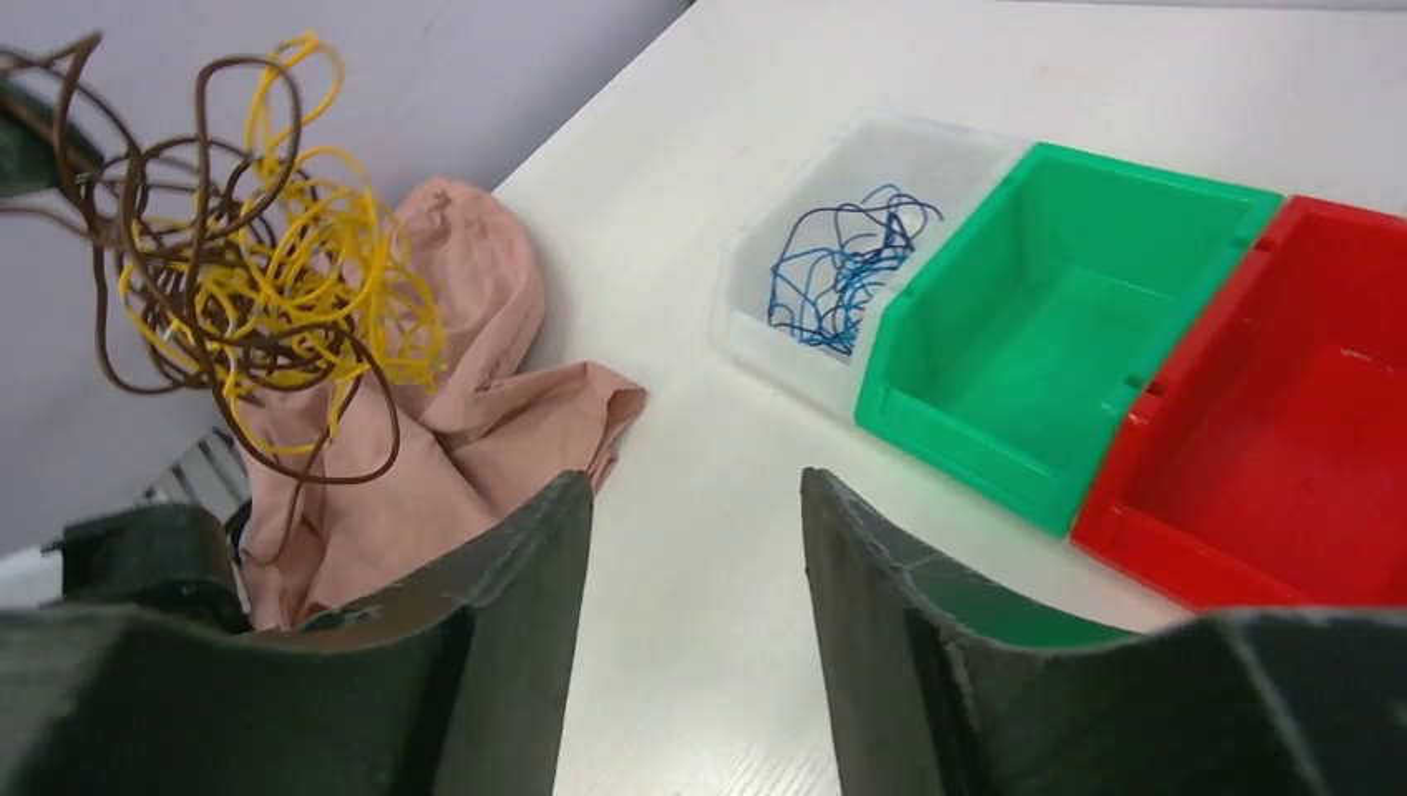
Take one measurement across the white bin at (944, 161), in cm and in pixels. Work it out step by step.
Real size ≈ 18.6 cm
Opposite edges: (763, 374), (928, 119)
Apparent size = √((928 − 763)² + (374 − 119)²) = 304 px
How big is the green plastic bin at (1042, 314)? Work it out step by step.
Real size ≈ 18.3 cm
Opposite edges: (944, 470), (1143, 166)
Apparent size = √((1143 − 944)² + (470 − 166)²) = 363 px
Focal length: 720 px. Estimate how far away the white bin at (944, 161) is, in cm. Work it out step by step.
Distance = focal length × real size ÷ apparent size = 720 × 18.6 ÷ 304 = 44.1 cm
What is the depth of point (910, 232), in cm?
48.4
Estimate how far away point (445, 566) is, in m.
0.094
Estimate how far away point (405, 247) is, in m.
0.645
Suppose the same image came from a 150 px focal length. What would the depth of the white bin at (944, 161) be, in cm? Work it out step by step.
Distance = focal length × real size ÷ apparent size = 150 × 18.6 ÷ 304 = 9.2 cm
